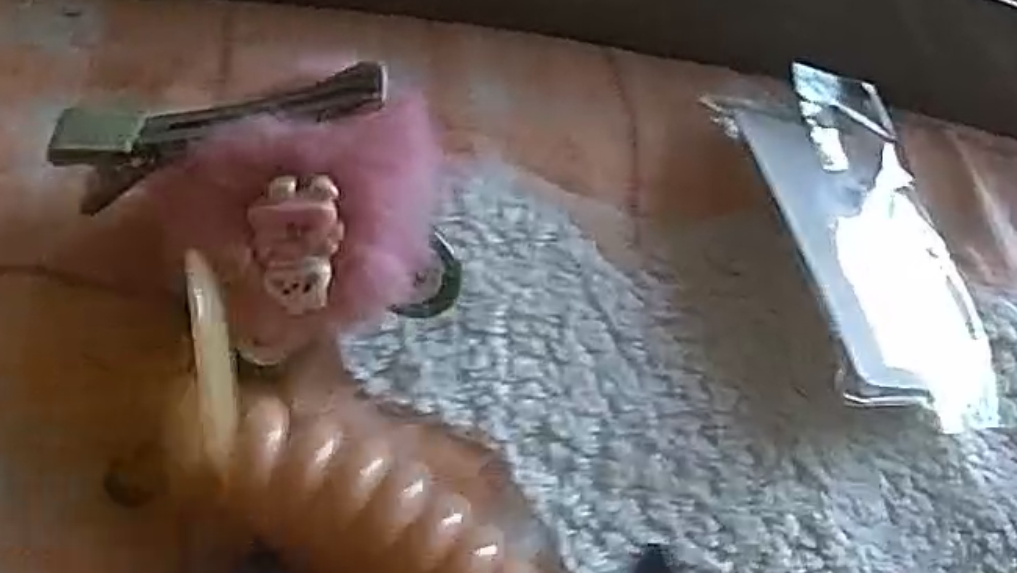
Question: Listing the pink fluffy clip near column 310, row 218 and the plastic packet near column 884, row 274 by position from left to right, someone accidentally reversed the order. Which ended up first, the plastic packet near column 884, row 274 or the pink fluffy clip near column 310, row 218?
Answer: the plastic packet

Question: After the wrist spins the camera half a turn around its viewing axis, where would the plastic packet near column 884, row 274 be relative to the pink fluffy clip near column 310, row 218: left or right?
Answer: left

